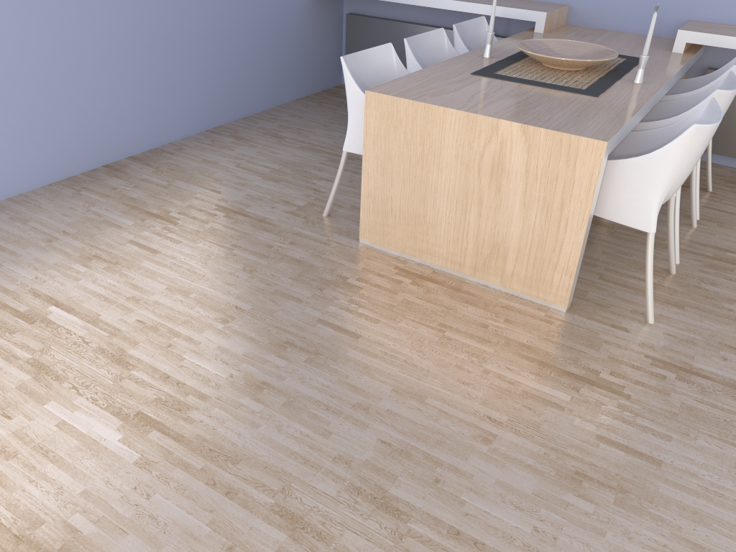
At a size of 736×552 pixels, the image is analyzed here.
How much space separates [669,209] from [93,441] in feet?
7.95

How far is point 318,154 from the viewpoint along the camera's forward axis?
400 centimetres

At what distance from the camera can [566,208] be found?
2.40 meters

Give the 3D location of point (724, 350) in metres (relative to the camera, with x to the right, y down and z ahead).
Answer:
(1.35, 0.28, 2.41)

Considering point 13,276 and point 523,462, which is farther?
point 13,276

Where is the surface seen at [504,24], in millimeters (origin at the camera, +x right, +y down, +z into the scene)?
(971, -1797, 4546)

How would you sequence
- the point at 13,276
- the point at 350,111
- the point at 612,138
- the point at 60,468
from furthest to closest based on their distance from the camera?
1. the point at 350,111
2. the point at 13,276
3. the point at 612,138
4. the point at 60,468

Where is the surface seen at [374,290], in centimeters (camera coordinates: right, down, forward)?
(3, 6, 267)

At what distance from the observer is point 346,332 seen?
2405mm

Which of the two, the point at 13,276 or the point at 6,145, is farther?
the point at 6,145

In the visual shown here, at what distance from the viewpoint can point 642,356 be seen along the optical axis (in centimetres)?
236

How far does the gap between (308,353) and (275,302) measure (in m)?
0.35

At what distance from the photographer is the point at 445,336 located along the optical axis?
94.9 inches

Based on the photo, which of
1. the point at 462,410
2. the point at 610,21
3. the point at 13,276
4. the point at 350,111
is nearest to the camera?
the point at 462,410

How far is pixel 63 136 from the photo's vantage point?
343cm

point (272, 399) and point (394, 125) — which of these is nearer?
point (272, 399)

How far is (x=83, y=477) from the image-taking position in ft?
5.80

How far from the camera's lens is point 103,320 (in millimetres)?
2401

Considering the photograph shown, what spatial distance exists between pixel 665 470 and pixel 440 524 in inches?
28.3

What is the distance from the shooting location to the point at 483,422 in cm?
202

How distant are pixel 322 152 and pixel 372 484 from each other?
104 inches

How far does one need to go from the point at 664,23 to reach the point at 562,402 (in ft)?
9.90

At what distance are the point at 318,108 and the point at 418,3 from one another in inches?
41.7
